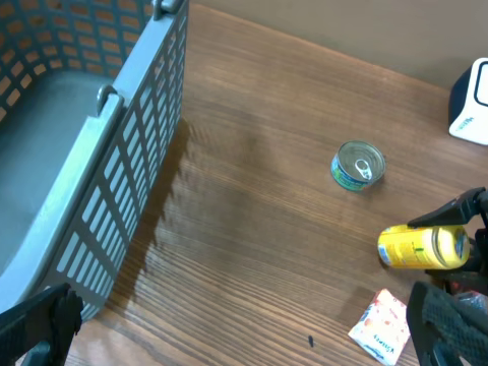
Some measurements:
What does the arm have to do, in the gripper's frame, to bring its fingertips to the small white box at x=379, y=331 (mm)? Tell me briefly. Looks like 159 millimeters to the right, 252 millimeters down and 197 millimeters forward.
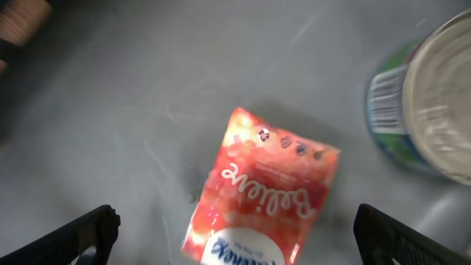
What does the arm have to do, in the gripper's frame, to bring its fingertips to the can at x=396, y=125 (mm)? Tell me briefly. Looks like 75 millimeters to the right, 27 millimeters up and 29 millimeters forward.
